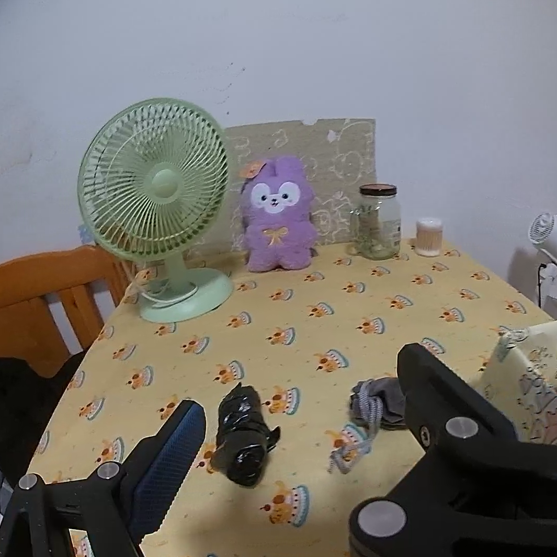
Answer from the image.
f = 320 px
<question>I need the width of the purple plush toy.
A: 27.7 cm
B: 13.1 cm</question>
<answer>B</answer>
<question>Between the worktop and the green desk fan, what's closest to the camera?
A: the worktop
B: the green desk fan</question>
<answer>B</answer>
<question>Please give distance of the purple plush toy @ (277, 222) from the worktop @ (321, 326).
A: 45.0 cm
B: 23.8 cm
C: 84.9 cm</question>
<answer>B</answer>
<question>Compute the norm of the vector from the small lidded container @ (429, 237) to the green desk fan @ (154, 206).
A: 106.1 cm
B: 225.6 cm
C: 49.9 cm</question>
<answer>C</answer>
